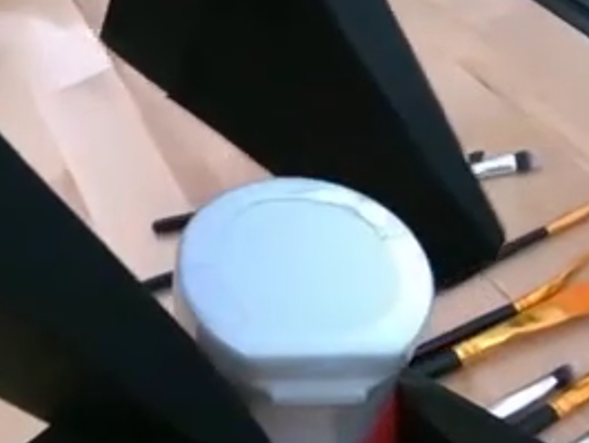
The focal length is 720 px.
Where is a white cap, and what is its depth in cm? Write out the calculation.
Pixel: (301, 266)
Endpoints: (232, 192), (386, 396)
Size in pixels = √((386 − 232)² + (396 − 192)²) = 256 px
Real size ≈ 2.7 cm
Depth = focal length × real size / size in pixels = 720 × 2.7 / 256 = 7.6 cm
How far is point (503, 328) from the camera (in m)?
0.248
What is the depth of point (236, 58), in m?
0.104
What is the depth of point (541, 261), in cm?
26.5
